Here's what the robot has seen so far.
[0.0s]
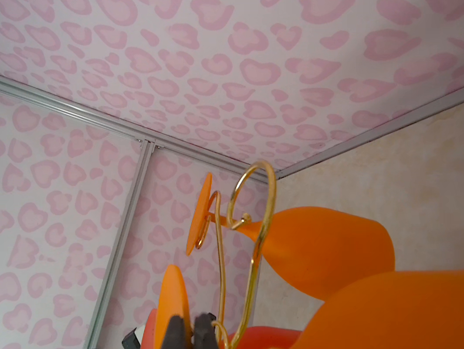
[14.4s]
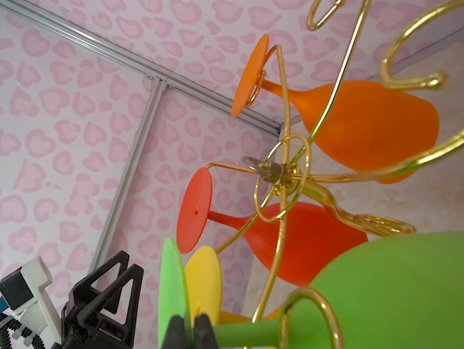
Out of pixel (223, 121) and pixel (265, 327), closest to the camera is pixel (265, 327).
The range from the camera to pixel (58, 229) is 69.0 centimetres.
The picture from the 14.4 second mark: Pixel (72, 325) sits 31.6 centimetres from the camera.
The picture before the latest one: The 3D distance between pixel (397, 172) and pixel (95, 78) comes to 64.0 centimetres.
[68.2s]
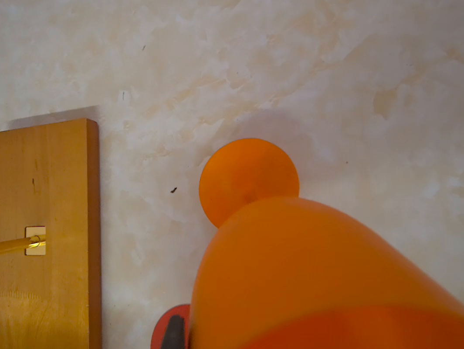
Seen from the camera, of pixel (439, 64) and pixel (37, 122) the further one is pixel (37, 122).
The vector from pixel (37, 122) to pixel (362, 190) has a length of 31.7 centimetres.
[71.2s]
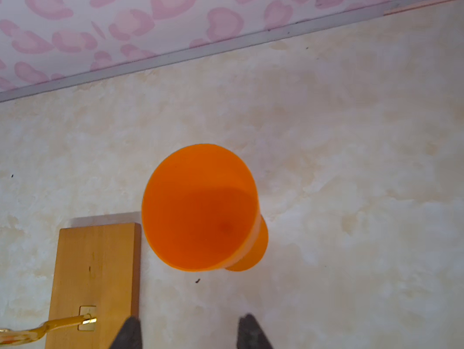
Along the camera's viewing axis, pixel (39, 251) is 40.1 centimetres out.
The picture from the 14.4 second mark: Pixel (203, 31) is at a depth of 66.6 centimetres.
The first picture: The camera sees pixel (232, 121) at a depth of 71.1 centimetres.
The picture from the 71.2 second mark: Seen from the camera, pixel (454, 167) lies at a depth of 33.7 centimetres.
